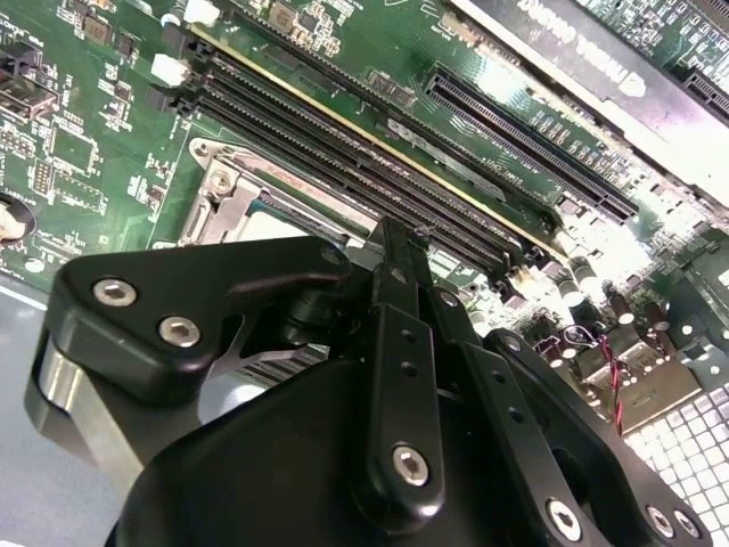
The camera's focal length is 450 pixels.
Between the surface at 189,31 and the surface at 106,223, the object deeper in the scene is the surface at 106,223.
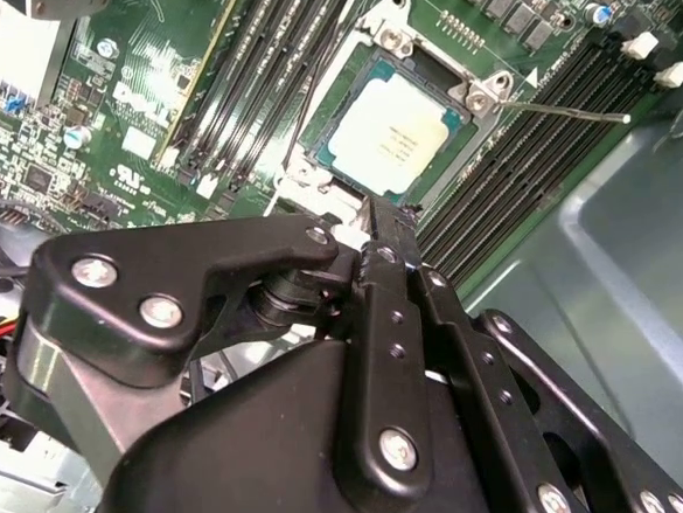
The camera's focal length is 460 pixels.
Between the surface at 272,136 and the surface at 590,335, the object deeper in the scene is the surface at 272,136.
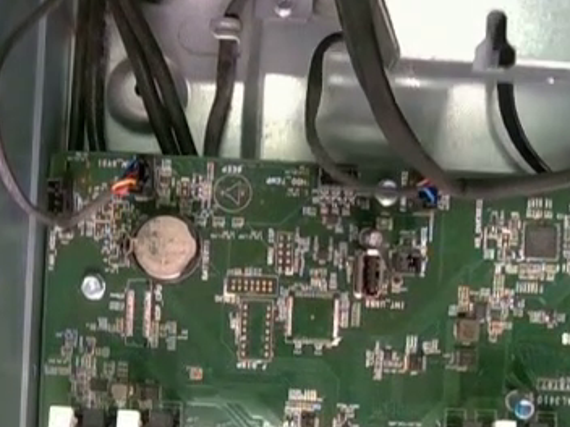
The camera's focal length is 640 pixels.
Between the surface at 439,109 and the surface at 514,63, the object deeper in the scene is the surface at 439,109.
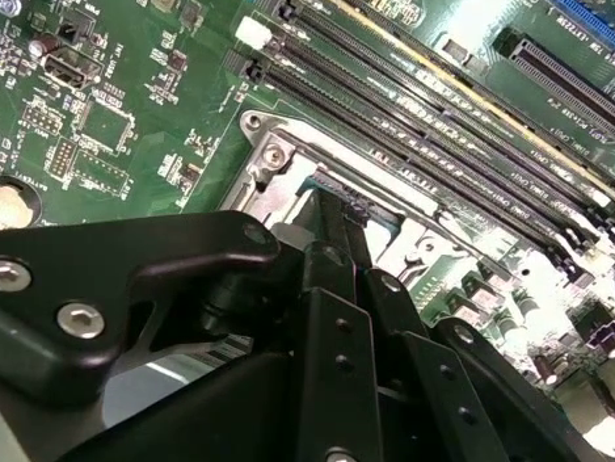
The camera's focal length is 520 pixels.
Between the surface at 144,255 and the surface at 510,208, the object deeper in the scene is the surface at 510,208.
